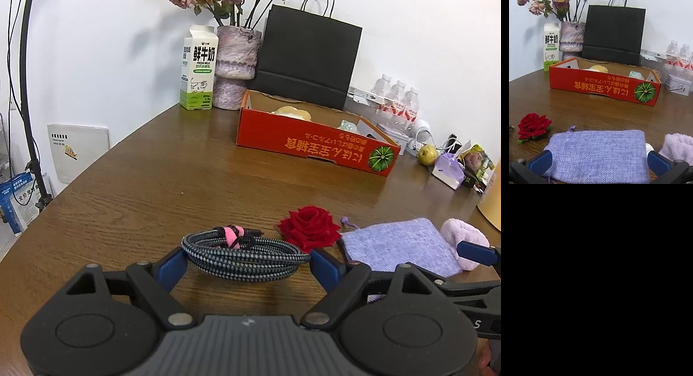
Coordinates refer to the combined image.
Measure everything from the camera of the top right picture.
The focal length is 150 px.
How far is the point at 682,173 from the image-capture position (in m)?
0.066

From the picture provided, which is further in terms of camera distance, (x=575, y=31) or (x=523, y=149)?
(x=575, y=31)

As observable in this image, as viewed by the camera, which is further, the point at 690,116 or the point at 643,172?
the point at 690,116

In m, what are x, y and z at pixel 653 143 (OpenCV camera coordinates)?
(0.096, 0.091, 0.243)

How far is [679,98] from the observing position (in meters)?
0.518

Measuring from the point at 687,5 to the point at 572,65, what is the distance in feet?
2.085

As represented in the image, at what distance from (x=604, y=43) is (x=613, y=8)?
6.45 inches

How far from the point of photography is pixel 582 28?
0.638 meters

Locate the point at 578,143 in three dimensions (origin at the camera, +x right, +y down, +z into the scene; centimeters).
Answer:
(-3.1, 6.9, 18.8)

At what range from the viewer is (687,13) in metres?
0.557

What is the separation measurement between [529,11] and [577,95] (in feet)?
1.503

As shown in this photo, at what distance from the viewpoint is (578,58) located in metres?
0.630

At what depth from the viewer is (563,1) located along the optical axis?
19.92 inches

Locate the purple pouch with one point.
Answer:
(598,154)

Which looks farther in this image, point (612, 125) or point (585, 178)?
point (612, 125)

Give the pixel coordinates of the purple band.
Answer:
[690,150]

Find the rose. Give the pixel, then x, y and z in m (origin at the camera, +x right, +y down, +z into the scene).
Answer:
(533, 125), at (-0.106, 0.050, 0.209)

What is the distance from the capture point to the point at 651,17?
62.2 centimetres

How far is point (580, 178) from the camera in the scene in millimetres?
141

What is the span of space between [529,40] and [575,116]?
76.0 centimetres
